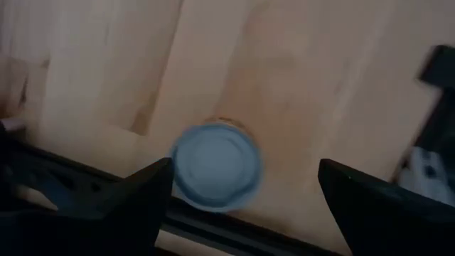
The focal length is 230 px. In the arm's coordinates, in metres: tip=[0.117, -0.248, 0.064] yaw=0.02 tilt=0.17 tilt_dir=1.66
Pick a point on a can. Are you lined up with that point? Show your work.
Can: at (215, 167)
Spot straight below the gripper: (245, 146)
Gap right in the image ≈ -0.021 m
Gap up in the image ≈ -0.017 m
Image right, in the arm's axes = (cos(yaw), sin(yaw)) = (cos(0.02), sin(0.02)) = (1.000, 0.020)
Image up, in the arm's axes = (-sin(yaw), cos(yaw)) = (-0.020, 1.000)
Move = gap right × image right + gap up × image up = -0.021 × (1.000, 0.020) + (-0.017) × (-0.020, 1.000) = (-0.021, -0.017) m
Goal = tip + move = (0.117, -0.248) + (-0.021, -0.017) = (0.096, -0.265) m
Distance to move = √((-0.021)² + (-0.017)²) = 0.027 m
Lined up (within 0.02 m)? 0.027 ≥ 0.02, so no
